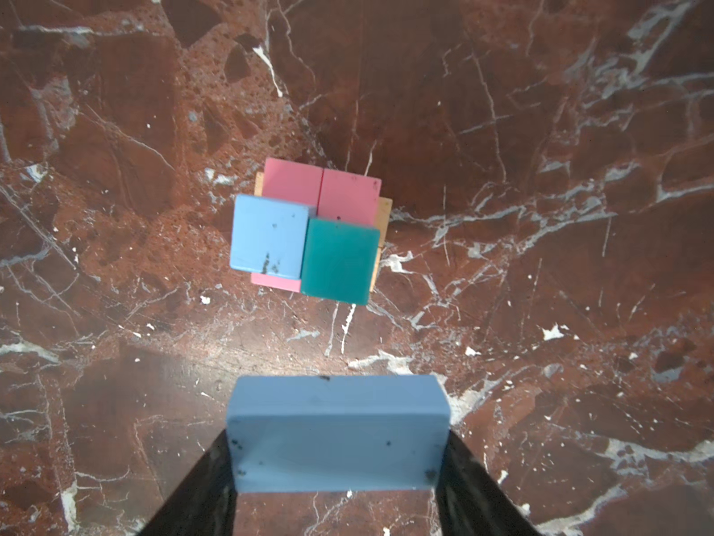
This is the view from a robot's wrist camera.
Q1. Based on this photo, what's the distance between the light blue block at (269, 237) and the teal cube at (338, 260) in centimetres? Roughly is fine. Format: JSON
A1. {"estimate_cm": 3}

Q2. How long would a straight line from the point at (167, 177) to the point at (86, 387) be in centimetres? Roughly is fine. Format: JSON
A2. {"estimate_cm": 15}

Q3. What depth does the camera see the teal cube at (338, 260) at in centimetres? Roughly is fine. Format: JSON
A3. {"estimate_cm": 12}

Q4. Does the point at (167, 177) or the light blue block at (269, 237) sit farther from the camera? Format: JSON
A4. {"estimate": "point at (167, 177)"}

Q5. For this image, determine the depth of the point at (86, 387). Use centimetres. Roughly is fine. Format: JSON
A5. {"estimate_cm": 19}

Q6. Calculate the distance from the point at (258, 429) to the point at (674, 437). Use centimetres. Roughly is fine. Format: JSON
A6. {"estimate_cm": 27}

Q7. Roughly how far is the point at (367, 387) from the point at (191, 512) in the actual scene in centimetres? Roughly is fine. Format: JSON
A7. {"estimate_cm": 5}

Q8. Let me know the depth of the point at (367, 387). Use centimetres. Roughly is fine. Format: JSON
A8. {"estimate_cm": 9}

